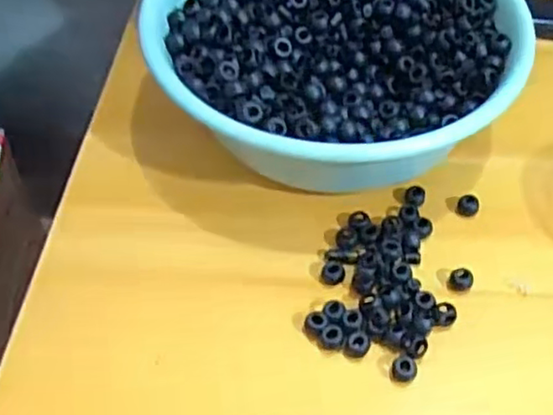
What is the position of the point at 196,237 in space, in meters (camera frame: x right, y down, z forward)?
(-0.059, 0.024, 0.488)

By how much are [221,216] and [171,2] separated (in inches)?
7.07

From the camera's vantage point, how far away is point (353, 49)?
1.770 feet

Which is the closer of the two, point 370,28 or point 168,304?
point 168,304

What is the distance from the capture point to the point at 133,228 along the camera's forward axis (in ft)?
1.587

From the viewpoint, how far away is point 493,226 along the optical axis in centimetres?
48.7

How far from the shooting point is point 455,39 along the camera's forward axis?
51.1 cm

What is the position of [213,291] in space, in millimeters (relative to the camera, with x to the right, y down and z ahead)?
(-45, 63, 463)

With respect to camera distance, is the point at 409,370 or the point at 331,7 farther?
the point at 331,7

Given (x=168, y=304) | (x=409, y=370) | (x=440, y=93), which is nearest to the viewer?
(x=409, y=370)

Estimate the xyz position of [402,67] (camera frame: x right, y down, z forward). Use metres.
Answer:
(0.105, -0.113, 0.526)

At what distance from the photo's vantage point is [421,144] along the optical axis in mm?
450

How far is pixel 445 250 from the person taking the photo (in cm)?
47.6

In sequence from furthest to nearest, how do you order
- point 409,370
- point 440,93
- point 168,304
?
point 440,93 > point 168,304 > point 409,370

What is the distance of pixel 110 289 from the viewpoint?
1.492 feet

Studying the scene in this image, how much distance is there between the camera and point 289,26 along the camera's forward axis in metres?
0.522

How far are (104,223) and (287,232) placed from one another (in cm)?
13.5

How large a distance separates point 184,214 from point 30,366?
15.3 centimetres

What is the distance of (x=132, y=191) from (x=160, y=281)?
0.084 m

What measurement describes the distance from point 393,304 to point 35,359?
244 mm

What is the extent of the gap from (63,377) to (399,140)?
279 millimetres

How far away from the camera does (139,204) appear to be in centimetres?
50.0
